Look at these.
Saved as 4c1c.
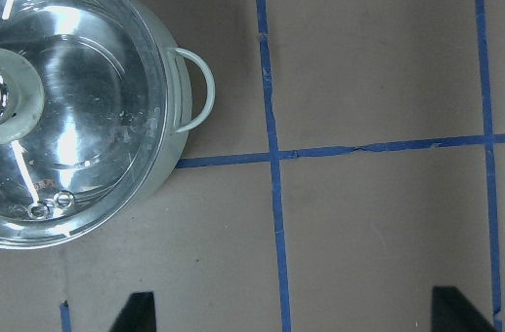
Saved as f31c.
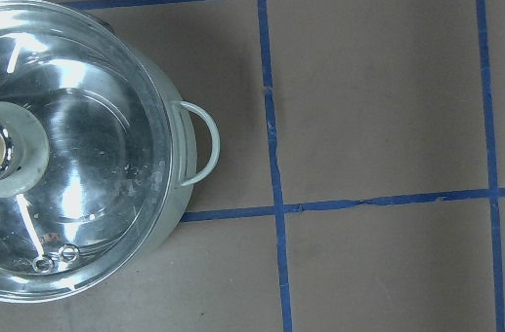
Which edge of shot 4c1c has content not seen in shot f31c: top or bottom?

Bottom.

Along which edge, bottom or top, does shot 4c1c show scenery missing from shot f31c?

Bottom.

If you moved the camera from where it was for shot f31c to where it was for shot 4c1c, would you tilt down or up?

Down.

